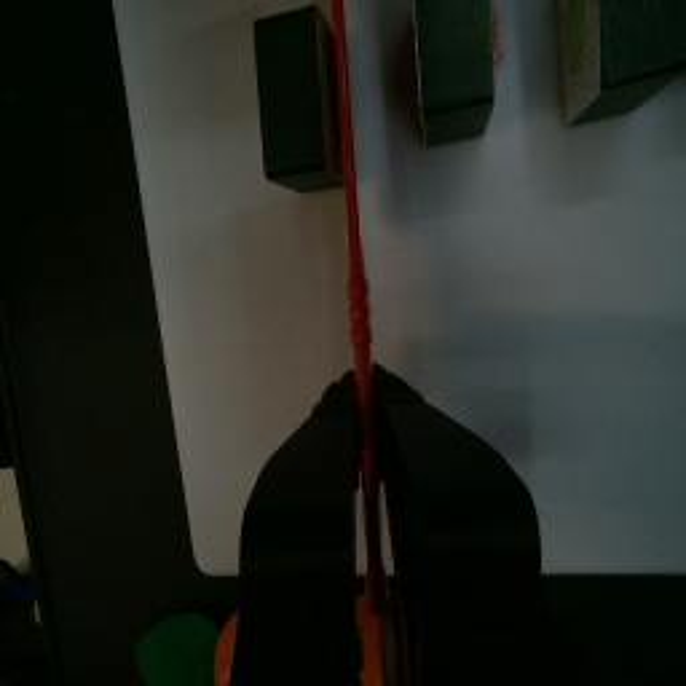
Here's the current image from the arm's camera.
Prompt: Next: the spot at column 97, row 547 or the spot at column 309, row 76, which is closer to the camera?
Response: The spot at column 309, row 76 is the nearer one.

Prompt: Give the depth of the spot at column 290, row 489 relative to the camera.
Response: About 7.9 centimeters.

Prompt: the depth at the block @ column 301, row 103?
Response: Roughly 12.8 centimeters.

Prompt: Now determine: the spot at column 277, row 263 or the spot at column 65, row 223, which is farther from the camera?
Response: The spot at column 65, row 223 is further.

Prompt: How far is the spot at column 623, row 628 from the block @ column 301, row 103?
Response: Just about 18.6 centimeters.

